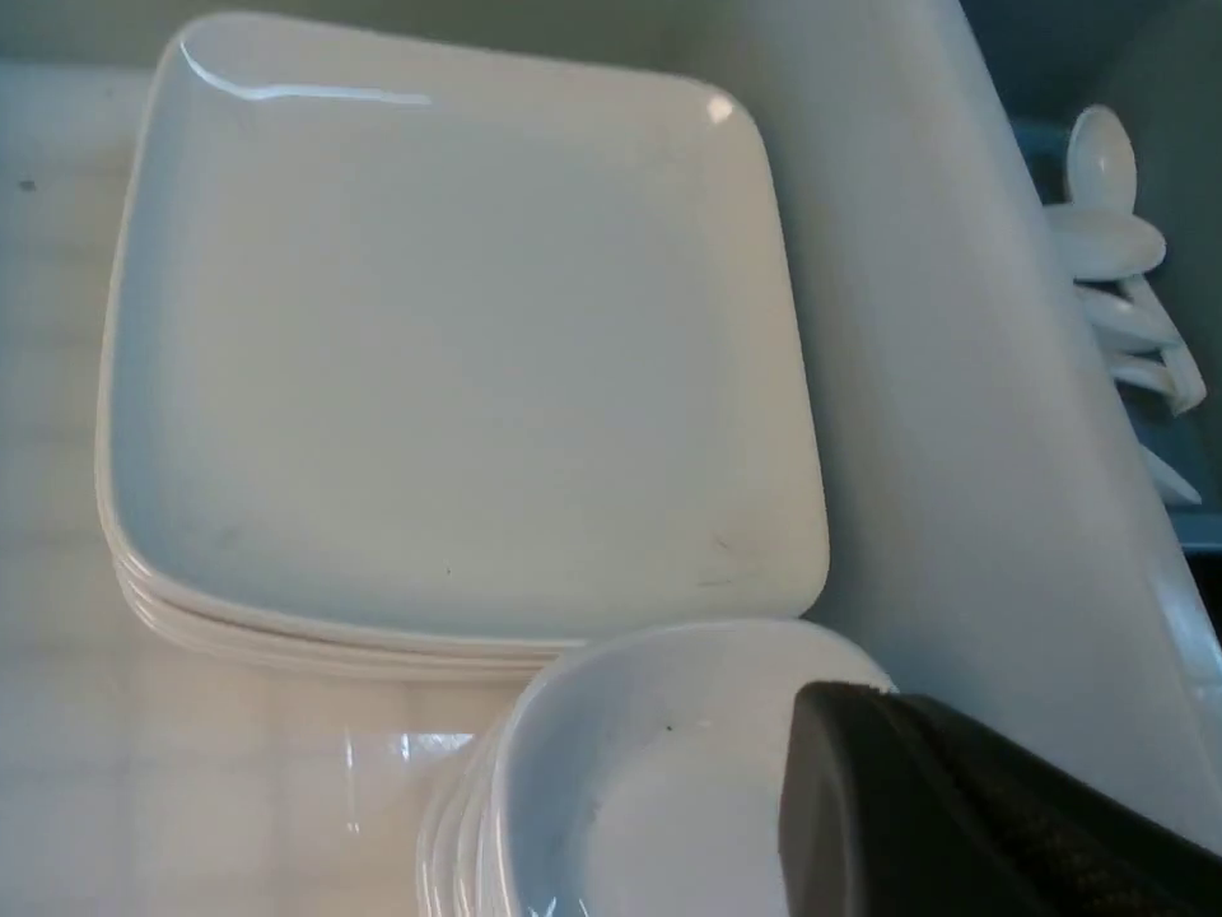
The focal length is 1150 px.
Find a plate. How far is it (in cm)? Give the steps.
Position in the image: (455, 345)
Edge pixels: (107, 314), (813, 422)
Apparent span = sqrt((813 - 107)**2 + (422 - 314)**2) = 714 px
Physical span ~ 24.3 cm
Depth = focal length * physical span / apparent span = 1150 * 24.3 / 714 = 39.1 cm
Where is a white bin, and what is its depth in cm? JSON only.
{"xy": [962, 383], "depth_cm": 37.0}
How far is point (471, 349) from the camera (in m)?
0.40
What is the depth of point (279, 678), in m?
0.38
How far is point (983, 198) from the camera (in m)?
0.37
